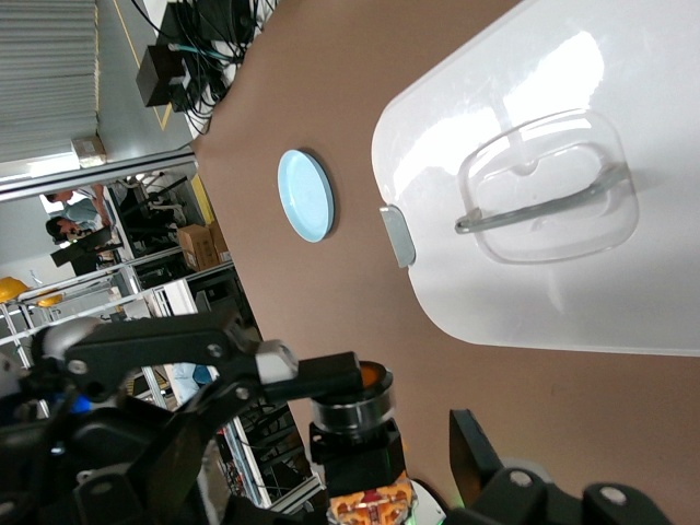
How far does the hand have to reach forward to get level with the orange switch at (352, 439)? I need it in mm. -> About 35 millimetres
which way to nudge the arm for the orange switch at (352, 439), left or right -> Right
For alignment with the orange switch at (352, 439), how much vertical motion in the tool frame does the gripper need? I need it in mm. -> Down: 28 millimetres
